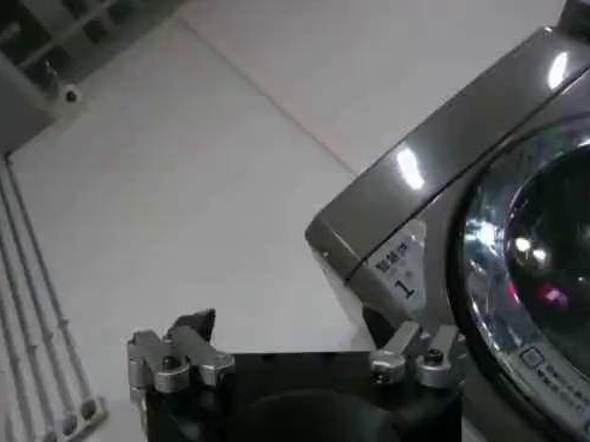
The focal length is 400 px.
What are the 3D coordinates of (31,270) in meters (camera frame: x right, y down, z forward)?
(-1.338, 0.254, 1.925)

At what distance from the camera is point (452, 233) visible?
677 millimetres

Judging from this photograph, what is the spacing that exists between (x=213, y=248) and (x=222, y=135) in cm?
64.5

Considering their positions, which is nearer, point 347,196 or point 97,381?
point 347,196

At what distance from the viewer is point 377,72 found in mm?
1981

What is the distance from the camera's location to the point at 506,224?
623mm

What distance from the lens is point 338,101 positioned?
1.958 meters

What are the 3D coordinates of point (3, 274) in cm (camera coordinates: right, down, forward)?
(-152.2, 27.9, 196.3)

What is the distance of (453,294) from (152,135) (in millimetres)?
1969

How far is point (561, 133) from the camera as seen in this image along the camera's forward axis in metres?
0.658

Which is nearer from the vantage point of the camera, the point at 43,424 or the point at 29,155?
the point at 43,424

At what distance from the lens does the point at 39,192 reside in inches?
86.47

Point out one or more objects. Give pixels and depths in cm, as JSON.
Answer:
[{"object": "door", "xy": [574, 254], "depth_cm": 66.0}]

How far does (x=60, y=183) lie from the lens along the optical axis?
2188 millimetres

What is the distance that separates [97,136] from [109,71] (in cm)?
57.1

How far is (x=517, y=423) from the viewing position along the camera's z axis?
22.26 inches

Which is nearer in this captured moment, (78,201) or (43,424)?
(43,424)

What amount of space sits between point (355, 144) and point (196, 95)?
1007mm
